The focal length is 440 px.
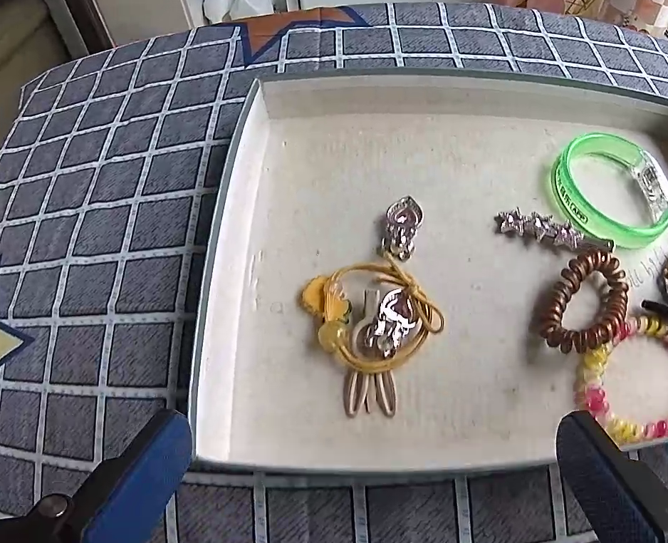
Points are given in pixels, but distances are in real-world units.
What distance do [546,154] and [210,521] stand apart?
265mm

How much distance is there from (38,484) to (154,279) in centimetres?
13.3

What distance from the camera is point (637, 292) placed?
0.19 m

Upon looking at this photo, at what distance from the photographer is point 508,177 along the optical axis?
0.750 feet

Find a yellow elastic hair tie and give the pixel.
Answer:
[379, 316]

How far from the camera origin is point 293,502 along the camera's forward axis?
0.17 meters

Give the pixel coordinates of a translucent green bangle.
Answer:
(610, 191)

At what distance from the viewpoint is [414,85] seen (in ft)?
0.79

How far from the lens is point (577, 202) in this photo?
0.665 ft

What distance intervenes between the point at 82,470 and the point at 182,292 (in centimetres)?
10.8

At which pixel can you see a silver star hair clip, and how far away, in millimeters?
(546, 229), 203 millimeters

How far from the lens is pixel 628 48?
0.29 meters

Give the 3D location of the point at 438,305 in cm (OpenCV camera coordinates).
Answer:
(4.8, 1.5, 19.7)

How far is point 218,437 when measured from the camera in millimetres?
172

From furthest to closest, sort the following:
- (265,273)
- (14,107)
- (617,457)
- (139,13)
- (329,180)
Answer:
1. (139,13)
2. (14,107)
3. (329,180)
4. (265,273)
5. (617,457)

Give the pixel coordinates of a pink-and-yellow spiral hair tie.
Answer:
(643, 379)

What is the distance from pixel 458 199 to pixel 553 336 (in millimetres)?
89

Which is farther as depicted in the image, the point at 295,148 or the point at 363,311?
the point at 295,148

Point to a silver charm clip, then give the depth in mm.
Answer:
[402, 227], 211 mm

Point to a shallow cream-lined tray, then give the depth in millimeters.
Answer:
[241, 241], 221 millimeters

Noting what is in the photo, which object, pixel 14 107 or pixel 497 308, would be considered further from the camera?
pixel 14 107

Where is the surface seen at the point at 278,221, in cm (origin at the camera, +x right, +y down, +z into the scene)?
(-2.9, -2.6, 23.0)

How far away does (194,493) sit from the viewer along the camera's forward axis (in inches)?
6.73
